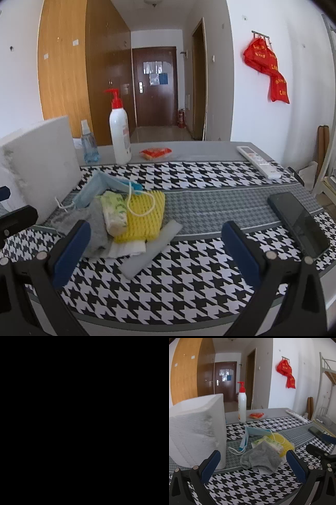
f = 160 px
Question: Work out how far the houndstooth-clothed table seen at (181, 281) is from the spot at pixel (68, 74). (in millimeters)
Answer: 1660 millimeters.

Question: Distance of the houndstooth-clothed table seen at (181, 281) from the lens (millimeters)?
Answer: 149 millimeters.

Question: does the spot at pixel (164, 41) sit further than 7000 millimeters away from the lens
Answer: No.

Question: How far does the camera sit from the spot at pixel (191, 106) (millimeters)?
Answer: 2897 millimeters.

